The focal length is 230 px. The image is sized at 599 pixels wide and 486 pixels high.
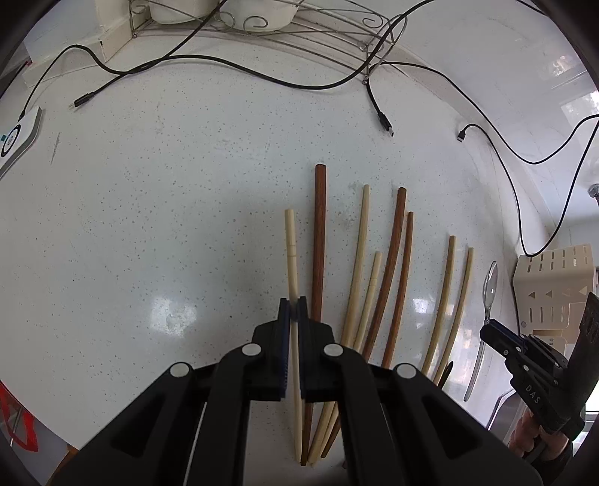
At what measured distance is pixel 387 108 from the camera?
21.1 cm

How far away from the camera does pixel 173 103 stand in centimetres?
14.5

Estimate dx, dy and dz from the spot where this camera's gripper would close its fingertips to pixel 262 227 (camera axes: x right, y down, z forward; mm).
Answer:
(-22, -51, 24)

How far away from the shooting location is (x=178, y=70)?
14.9 centimetres

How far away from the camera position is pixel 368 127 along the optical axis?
196 millimetres

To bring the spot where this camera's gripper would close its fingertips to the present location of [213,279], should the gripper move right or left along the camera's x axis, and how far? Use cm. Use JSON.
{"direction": "left", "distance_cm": 5.3}

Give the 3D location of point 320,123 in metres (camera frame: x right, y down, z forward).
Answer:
(0.021, -0.112, 0.180)

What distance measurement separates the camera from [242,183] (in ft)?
0.506

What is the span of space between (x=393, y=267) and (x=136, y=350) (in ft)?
0.668

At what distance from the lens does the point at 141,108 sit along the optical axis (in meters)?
0.136

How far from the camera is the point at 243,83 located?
0.542 feet

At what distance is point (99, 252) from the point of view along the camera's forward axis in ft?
0.388

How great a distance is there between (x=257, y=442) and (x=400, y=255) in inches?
7.64

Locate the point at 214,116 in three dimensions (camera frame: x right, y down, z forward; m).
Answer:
(-0.066, -0.108, 0.154)

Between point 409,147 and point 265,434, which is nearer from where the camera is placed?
point 265,434

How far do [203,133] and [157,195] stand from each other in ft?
0.195

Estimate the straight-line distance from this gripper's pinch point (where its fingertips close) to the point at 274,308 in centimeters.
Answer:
2.3

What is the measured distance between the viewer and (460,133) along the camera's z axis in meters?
0.249

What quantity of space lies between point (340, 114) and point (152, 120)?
16.9 centimetres

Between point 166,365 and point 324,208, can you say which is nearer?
point 166,365

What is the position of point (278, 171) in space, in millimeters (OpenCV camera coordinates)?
(-13, -59, 163)

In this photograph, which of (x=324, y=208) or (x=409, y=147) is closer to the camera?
(x=324, y=208)

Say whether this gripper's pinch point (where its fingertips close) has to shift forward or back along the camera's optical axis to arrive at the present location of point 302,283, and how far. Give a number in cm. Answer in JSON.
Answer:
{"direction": "forward", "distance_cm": 2.6}

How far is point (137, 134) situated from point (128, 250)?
9.4 cm

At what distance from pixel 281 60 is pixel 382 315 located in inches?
10.51
